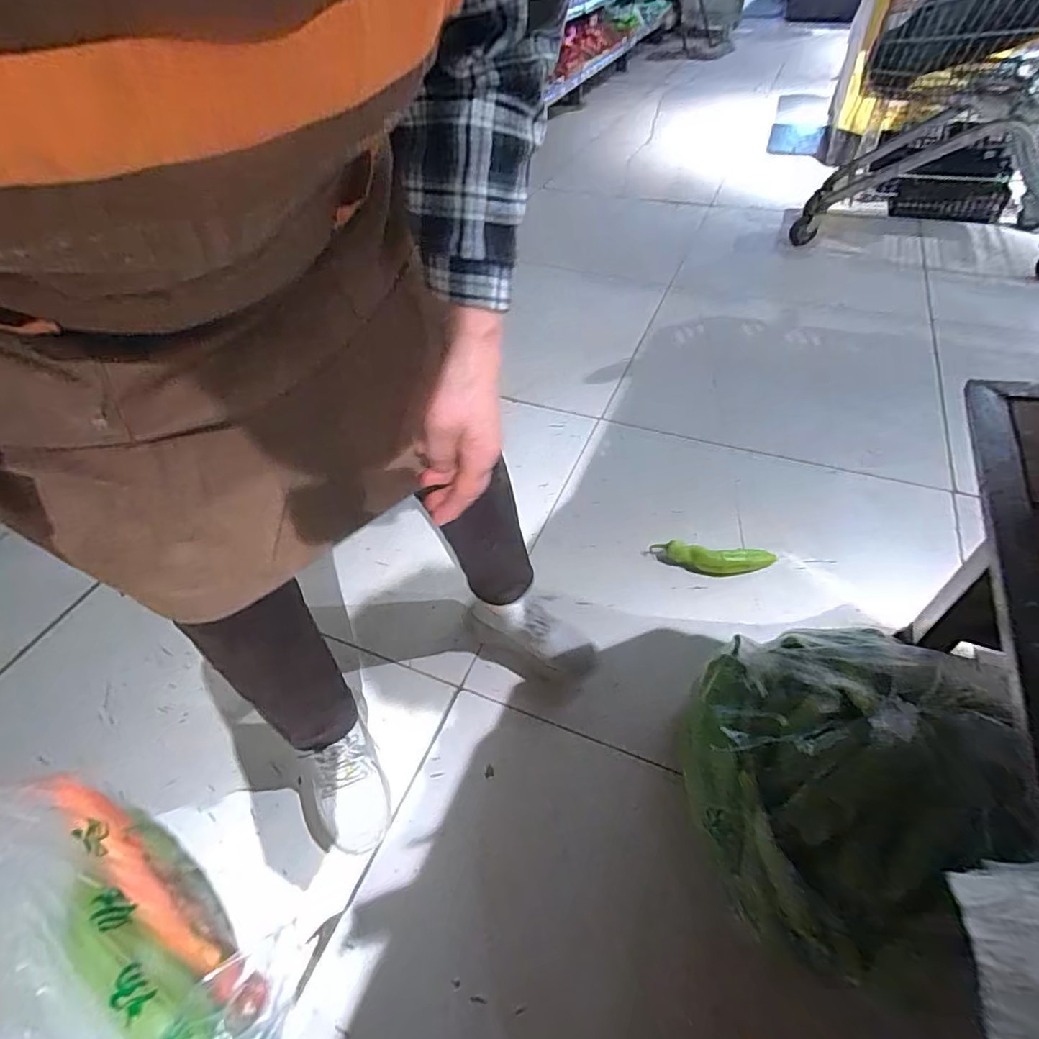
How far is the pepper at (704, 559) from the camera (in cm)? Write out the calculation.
Endpoints: (648, 550), (775, 562)
Real span ≈ 25.8 cm
Apparent span = sqrt((775 - 648)^2 + (562 - 550)^2) = 128 px
Focal length ≈ 550 px
Distance from the camera = focal length * real span / apparent span = 550 * 25.8 / 128 = 110.9 cm
